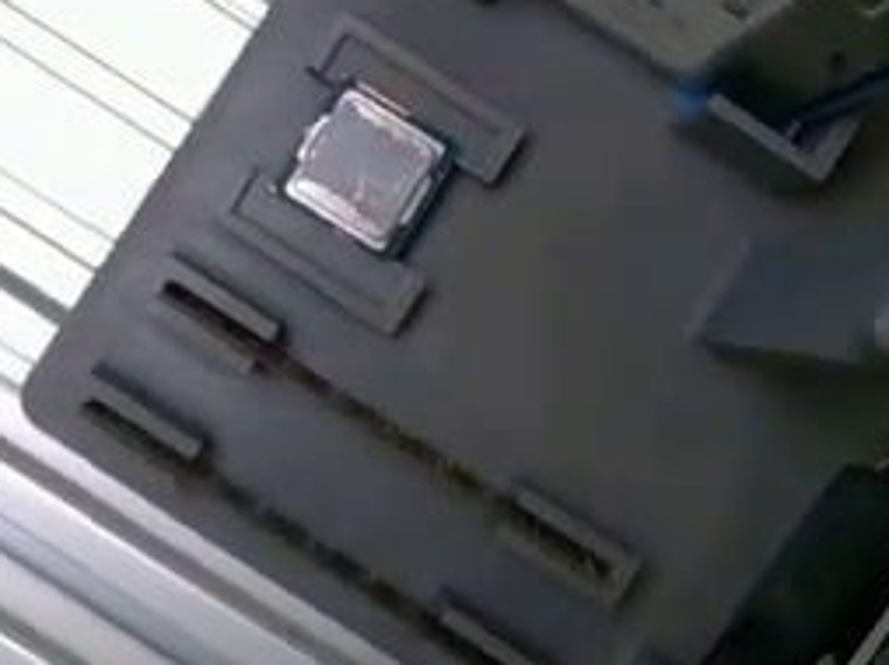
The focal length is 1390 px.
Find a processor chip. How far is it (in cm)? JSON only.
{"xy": [365, 169], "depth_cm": 36.0}
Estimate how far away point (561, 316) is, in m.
0.371
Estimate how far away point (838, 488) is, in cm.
33.9
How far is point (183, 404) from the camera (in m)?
0.369
